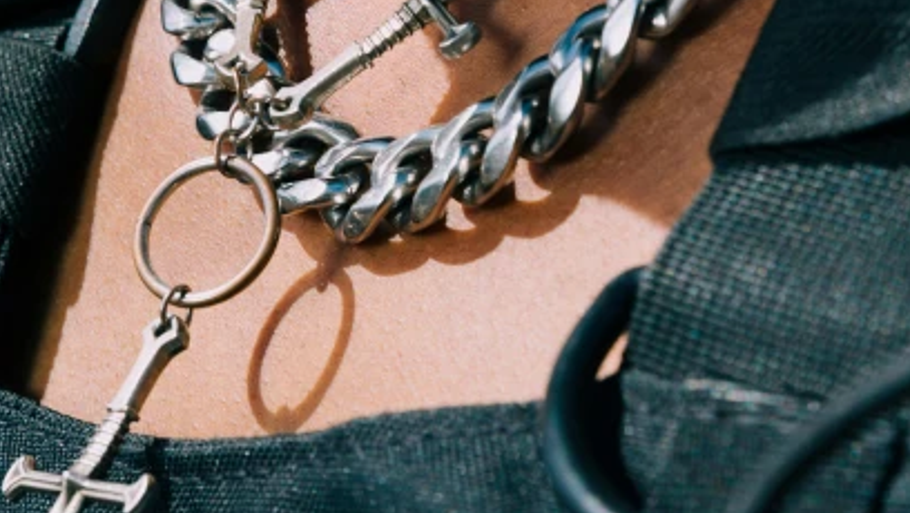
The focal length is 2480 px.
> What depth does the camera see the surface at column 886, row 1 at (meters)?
0.350 m
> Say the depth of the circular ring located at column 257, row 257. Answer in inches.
15.5 in
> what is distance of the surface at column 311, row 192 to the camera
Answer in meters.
0.401 m
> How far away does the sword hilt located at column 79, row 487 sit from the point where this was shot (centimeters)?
37.2 cm
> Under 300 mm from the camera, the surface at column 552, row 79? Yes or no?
no
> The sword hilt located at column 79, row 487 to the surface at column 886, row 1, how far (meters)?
0.140 m
